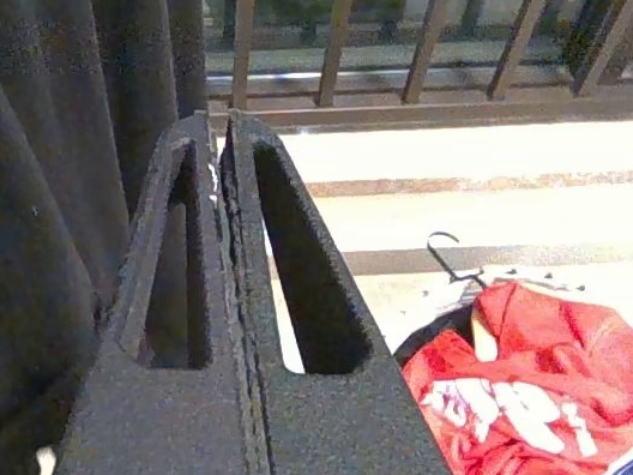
[request] Estimate the true distance between the red garment at pixel [530, 412] and the spot at pixel [511, 232]. Measure in inches. No need to be exact. Write numbers in words.
[reply] twenty-one inches
[request] Between the red garment at pixel [530, 412] and the spot at pixel [501, 244], which is nearer the lens?
[reply] the red garment at pixel [530, 412]
[request] Where along the depth axis is the spot at pixel [417, 94], counting from the camera, in inches? No need to be exact. Write numbers in words.
[reply] forty-six inches
[request] Less than 90 inches between the lens and the spot at pixel [339, 140]?
[reply] yes
[request] Is the spot at pixel [384, 186] less than 30 inches out from the lens?
[reply] no
[request] Checking: how far is the spot at pixel [554, 61] from my camera right now, in inches? No need to be exact. Write numbers in words.
[reply] forty-nine inches
[request] Camera-to-spot at pixel [475, 457] range, in inches? No need to be exact. Write numbers in words.
[reply] thirty-four inches
